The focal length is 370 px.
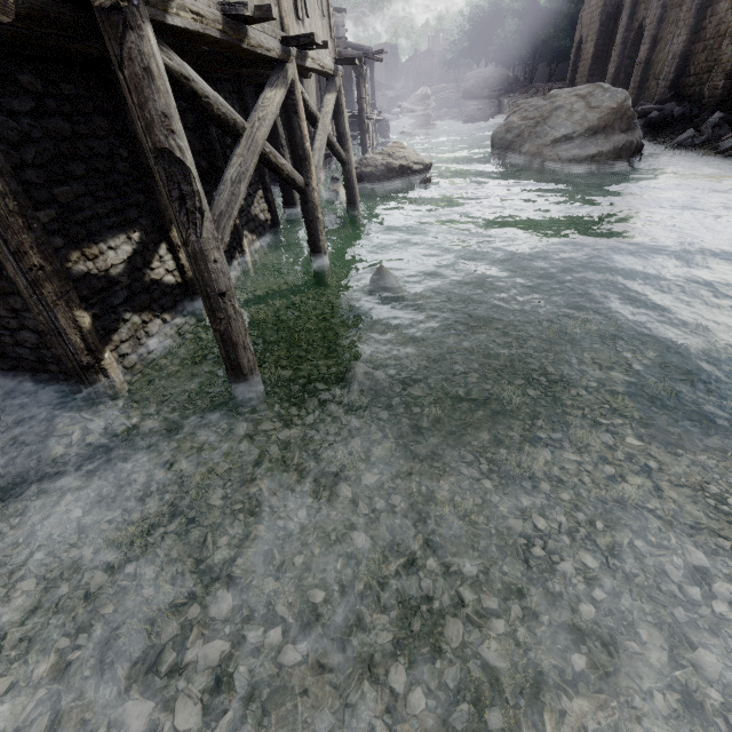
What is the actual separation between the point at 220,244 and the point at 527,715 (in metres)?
5.38

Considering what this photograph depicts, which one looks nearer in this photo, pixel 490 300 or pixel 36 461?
pixel 36 461

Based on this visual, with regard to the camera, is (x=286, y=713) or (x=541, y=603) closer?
(x=286, y=713)

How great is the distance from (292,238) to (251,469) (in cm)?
899

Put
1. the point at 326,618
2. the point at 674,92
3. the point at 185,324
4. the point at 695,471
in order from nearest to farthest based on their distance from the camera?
the point at 326,618
the point at 695,471
the point at 185,324
the point at 674,92

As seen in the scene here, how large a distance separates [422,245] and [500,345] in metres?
5.51

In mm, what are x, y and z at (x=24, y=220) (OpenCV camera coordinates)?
(-4088, -1746, 4383)

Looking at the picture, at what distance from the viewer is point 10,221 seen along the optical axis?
14.1ft

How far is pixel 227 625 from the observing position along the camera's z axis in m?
3.21

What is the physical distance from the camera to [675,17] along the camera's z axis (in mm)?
21422

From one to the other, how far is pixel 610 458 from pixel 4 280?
8.01m

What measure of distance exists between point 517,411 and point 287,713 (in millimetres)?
4254

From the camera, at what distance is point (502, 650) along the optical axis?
3016 mm

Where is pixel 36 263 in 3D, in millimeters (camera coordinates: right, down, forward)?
(-4117, -1277, 4566)

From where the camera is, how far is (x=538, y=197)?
1506 cm

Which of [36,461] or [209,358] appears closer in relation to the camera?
[36,461]

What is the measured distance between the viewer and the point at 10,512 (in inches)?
163

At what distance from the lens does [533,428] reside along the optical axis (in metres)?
5.02

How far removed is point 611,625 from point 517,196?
16.2 metres

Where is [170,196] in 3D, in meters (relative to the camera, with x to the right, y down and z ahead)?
(-2.14, -1.86, 4.02)

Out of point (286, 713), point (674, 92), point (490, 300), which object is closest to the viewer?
point (286, 713)

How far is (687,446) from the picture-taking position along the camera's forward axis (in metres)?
4.61

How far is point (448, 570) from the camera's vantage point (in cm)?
350
